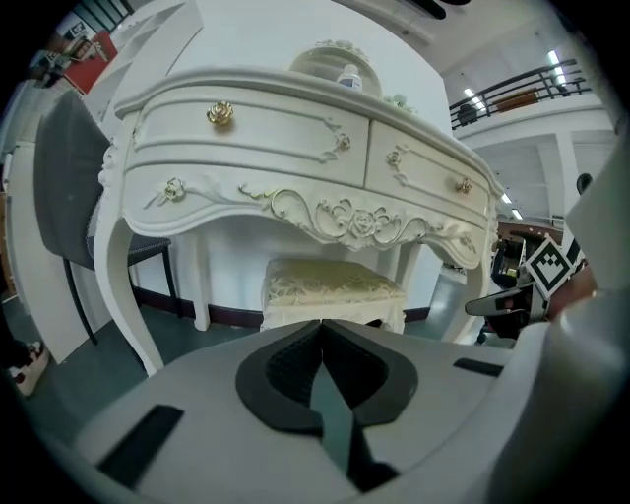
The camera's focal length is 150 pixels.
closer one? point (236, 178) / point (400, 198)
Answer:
point (236, 178)
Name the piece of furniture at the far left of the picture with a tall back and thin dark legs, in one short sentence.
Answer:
It is a grey chair.
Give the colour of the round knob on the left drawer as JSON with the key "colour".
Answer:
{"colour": "gold"}
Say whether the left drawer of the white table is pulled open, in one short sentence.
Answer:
No, the left drawer is closed.
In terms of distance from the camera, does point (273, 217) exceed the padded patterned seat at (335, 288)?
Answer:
nope
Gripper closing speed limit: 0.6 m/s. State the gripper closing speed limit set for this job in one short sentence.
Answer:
The gripper closing speed limit is 0.6 m/s.
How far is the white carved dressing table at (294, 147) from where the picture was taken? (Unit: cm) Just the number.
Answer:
15.8
